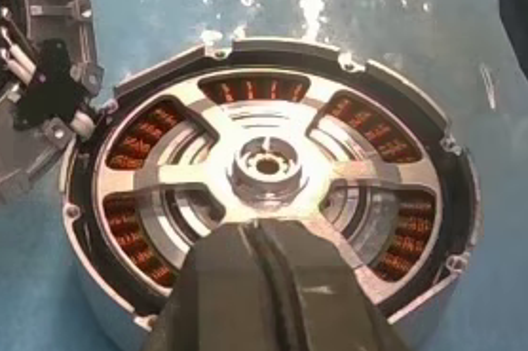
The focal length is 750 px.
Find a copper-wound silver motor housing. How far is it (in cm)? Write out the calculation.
Pixel: (261, 128)
Endpoints: (66, 201), (477, 187)
Size in the image = √((477 - 66)² + (201 - 187)²) = 411 px
Physical size ≈ 9.1 cm
Distance = focal length × physical size / size in the image = 750 × 9.1 / 411 = 16.6 cm
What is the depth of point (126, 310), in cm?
14.9
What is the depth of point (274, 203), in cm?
16.5
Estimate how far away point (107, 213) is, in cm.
16.5
